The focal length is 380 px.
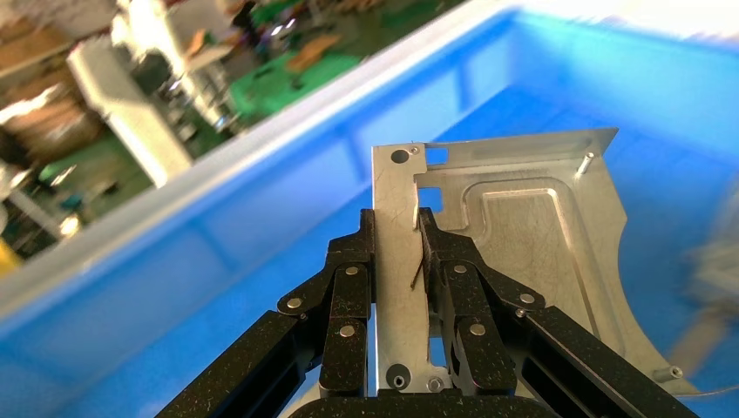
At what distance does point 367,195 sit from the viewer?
339 millimetres

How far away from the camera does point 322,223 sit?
1.081 feet

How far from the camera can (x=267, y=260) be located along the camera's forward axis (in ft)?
1.034

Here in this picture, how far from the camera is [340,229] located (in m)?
0.323
